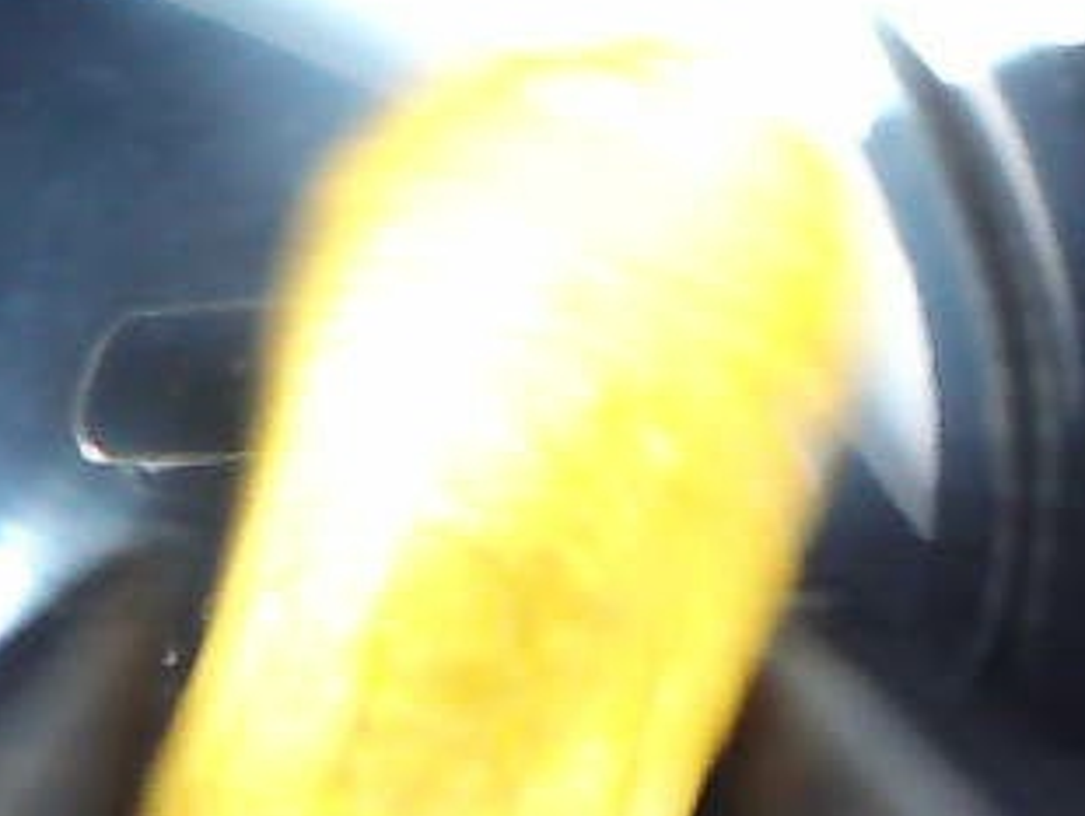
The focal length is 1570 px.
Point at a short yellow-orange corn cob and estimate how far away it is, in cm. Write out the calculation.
Position in the image: (498, 597)
Edges: (229, 539), (747, 688)
Size in the image = sqrt((747 - 229)**2 + (688 - 539)**2) = 539 px
Actual size ~ 3.6 cm
Depth = focal length * actual size / size in the image = 1570 * 3.6 / 539 = 10.5 cm
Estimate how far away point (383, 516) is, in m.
0.102
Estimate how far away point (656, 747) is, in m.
0.101
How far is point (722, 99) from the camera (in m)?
0.108
